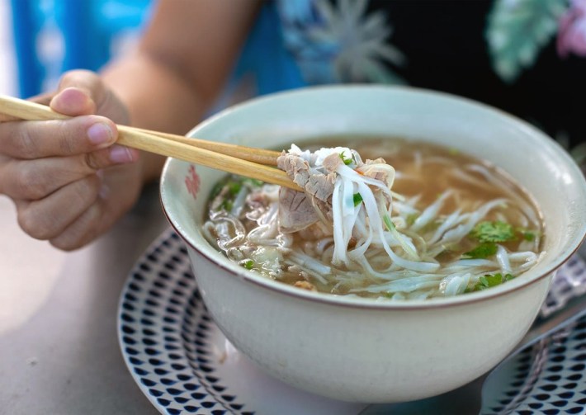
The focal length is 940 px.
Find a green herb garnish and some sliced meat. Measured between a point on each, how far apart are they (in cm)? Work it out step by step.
Green herb garnish: at (493, 232), depth ≈ 39.2 cm
Sliced meat: at (295, 211), depth ≈ 36.5 cm
Offset across the image ≈ 8.3 cm
Depth offset = 39.2 − 36.5 = 2.7 cm
Distance = √(offset across the image² + depth offset²) = √(8.3² + 2.7²) = 8.7 cm
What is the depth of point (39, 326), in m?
0.389
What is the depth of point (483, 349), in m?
0.323
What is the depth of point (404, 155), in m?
0.450
